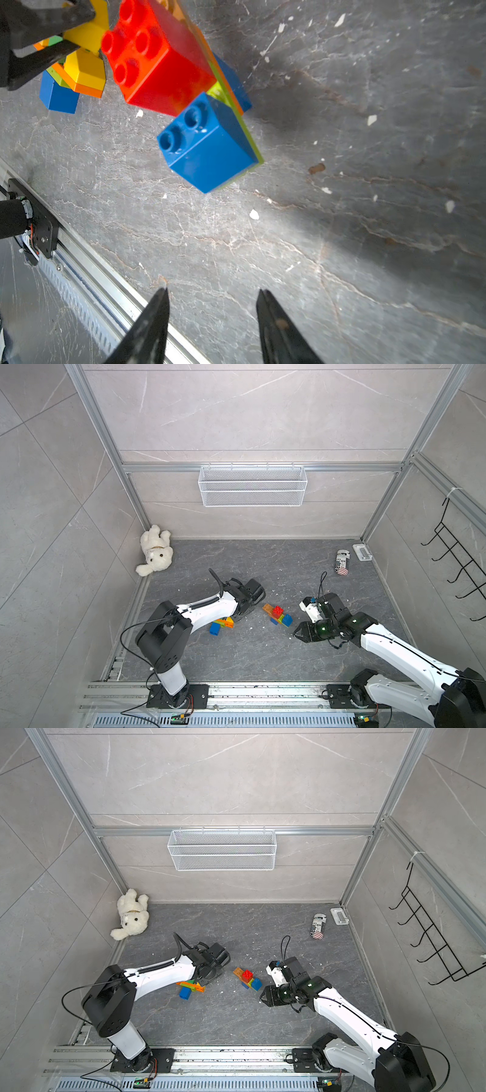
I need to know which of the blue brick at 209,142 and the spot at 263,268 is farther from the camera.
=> spot at 263,268
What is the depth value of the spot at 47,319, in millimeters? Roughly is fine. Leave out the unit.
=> 344
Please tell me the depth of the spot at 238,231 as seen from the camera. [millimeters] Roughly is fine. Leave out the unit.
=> 178
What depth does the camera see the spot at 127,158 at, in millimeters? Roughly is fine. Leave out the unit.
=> 227
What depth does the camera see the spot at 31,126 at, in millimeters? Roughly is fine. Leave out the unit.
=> 319
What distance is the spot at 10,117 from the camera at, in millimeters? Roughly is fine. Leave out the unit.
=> 354
